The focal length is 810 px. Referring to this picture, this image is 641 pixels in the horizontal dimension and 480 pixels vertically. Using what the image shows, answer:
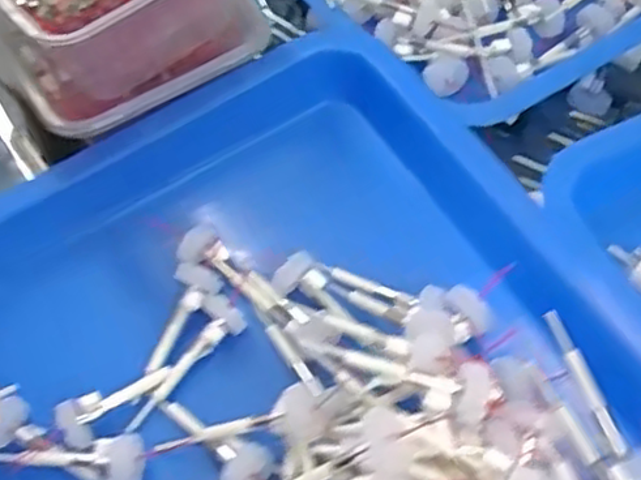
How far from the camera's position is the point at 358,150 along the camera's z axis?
429 mm

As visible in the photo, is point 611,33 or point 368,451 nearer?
point 368,451

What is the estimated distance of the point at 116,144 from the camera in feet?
1.21

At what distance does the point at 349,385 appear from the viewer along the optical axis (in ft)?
1.05

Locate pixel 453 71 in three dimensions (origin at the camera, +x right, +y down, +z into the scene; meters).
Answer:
(0.066, -0.084, 0.405)

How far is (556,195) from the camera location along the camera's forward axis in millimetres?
356

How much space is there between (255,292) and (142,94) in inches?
4.06

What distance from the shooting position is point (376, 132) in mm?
428

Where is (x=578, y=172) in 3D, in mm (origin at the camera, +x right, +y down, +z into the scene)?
(110, -30, 360)

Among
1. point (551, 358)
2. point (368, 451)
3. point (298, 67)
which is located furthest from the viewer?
point (298, 67)

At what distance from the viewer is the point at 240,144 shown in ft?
1.31

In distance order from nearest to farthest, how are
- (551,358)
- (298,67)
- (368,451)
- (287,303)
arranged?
(368,451)
(551,358)
(287,303)
(298,67)

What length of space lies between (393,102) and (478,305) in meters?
0.13

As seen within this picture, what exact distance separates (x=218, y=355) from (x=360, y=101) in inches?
5.92

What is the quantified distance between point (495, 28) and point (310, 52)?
98 millimetres

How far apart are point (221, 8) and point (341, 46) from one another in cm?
6.2

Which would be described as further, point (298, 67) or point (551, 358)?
point (298, 67)

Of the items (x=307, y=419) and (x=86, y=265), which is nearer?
(x=307, y=419)

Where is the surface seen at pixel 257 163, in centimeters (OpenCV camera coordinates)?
(-3.2, -3.9, 40.7)

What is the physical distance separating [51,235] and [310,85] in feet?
0.47

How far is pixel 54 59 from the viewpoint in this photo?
0.37 meters

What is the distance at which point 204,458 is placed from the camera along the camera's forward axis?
0.33 meters

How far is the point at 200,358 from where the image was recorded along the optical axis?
34.9 centimetres
